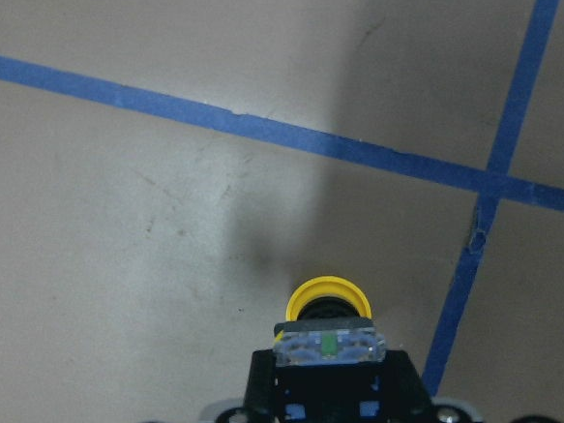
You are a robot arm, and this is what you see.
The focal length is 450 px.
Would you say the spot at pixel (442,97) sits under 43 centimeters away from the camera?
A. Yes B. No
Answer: A
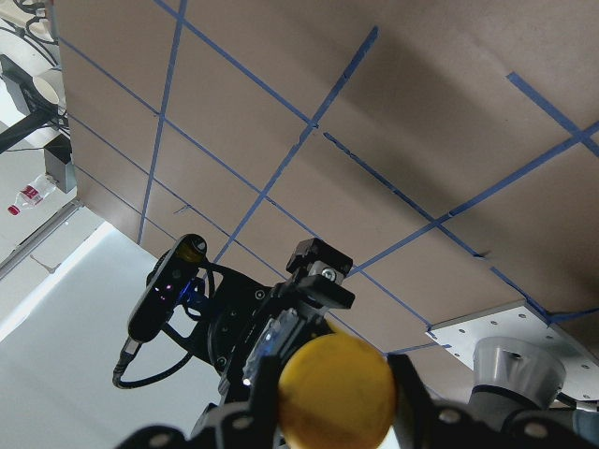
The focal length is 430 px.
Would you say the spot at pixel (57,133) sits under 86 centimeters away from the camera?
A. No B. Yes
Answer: A
